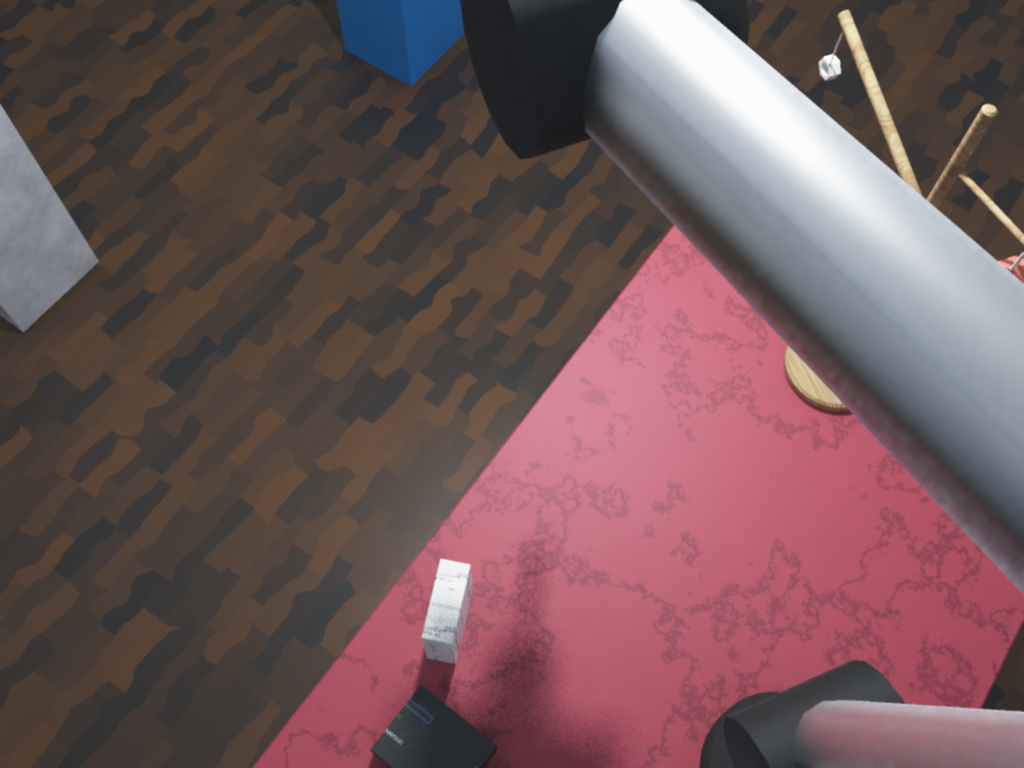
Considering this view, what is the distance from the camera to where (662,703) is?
96.9 centimetres

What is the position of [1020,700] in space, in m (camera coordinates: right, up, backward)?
(0.796, -0.496, -1.614)

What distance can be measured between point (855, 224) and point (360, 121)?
1.844 metres

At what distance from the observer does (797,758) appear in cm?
74.4

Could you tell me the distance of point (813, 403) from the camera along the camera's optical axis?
110.5 cm

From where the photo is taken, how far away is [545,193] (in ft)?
6.720

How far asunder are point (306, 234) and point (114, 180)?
16.28 inches

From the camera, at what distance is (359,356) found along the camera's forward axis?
187.9 cm

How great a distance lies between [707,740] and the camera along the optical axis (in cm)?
93.1

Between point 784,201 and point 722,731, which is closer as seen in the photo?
point 784,201

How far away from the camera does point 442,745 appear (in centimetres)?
92.5

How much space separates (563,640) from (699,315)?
399 mm

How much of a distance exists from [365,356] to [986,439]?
1579mm

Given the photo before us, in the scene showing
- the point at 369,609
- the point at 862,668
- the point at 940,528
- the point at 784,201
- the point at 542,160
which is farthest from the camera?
the point at 542,160

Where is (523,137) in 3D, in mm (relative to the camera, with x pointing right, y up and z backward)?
(6, 127, -530)

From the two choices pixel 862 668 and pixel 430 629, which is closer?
pixel 862 668

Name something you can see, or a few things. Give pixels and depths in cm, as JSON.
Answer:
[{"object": "box", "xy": [447, 611], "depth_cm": 92.1}]

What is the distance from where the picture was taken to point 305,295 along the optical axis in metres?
1.937
